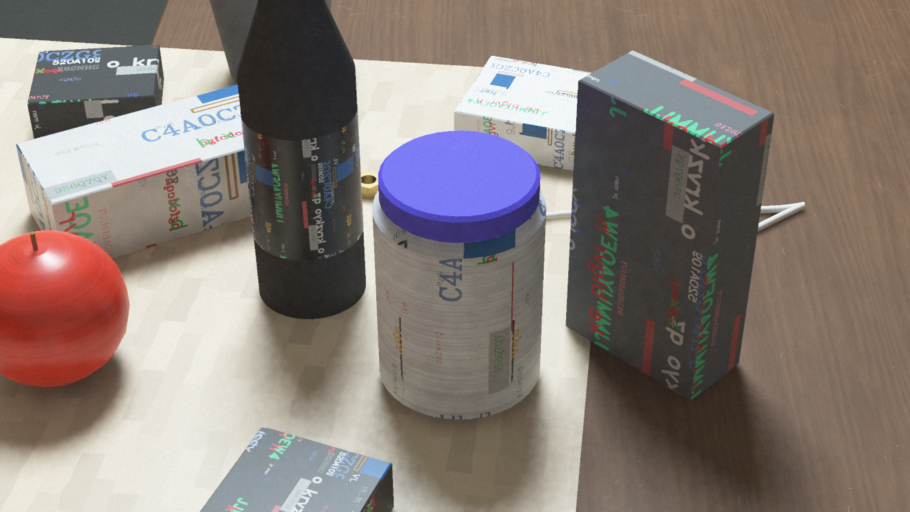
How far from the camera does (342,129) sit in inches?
30.04

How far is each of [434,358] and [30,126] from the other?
390mm

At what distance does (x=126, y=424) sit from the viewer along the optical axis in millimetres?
757

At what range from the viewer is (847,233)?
88.5 cm

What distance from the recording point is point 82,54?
1.003 metres

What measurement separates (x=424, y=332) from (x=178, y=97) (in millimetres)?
365

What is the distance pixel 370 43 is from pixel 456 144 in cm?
35.8

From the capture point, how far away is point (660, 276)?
0.743 metres

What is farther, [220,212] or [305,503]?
[220,212]

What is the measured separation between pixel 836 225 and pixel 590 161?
218 mm

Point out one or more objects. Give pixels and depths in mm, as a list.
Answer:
- jar [459, 274]: 696 mm

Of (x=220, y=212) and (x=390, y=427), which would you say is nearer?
(x=390, y=427)

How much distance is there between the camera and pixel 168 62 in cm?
104.9

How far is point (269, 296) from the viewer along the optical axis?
32.47 inches

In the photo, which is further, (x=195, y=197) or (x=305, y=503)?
(x=195, y=197)

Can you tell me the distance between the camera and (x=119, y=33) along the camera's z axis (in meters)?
2.694

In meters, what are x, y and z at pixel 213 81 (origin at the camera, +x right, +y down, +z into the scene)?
(-0.164, -0.119, 1.028)

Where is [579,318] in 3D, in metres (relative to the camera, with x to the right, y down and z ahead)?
(0.066, 0.033, 0.804)
